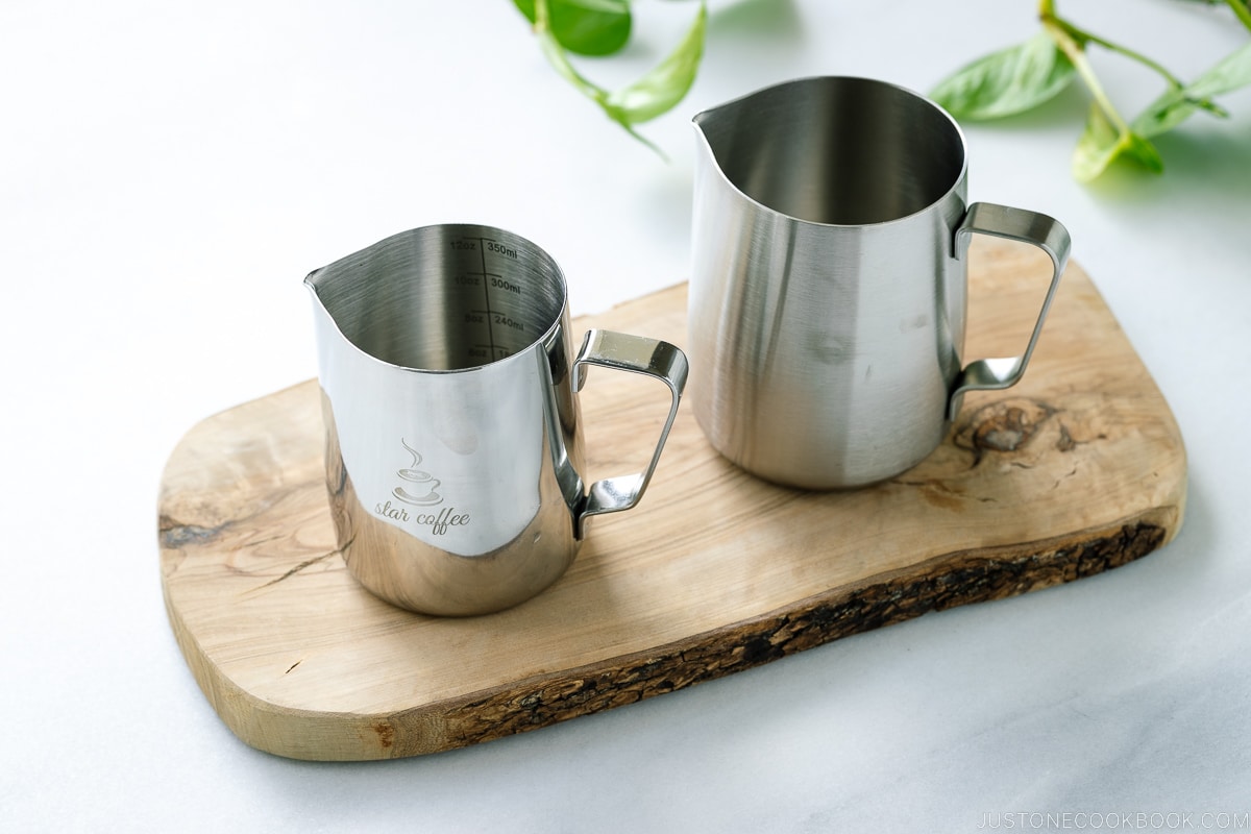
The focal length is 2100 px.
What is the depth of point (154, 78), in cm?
97.3
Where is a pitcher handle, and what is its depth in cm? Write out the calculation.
Position in the image: (1030, 236)
Endpoints: (955, 418), (1025, 211)
Size in pixels = √((1025 - 955)² + (418 - 211)²) = 219 px
True size ≈ 7.0 cm
Distance = focal length · true size / size in pixels = 2100 · 7.0 / 219 = 67.1 cm
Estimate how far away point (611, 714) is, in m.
0.69
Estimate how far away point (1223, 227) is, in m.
0.88
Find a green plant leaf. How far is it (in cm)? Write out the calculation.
Position in the image: (1006, 80)
Endpoints: (938, 102), (1070, 60)
Size in pixels = √((1070 - 938)² + (102 - 60)²) = 139 px
True size ≈ 6.1 cm
Distance = focal length · true size / size in pixels = 2100 · 6.1 / 139 = 92.2 cm
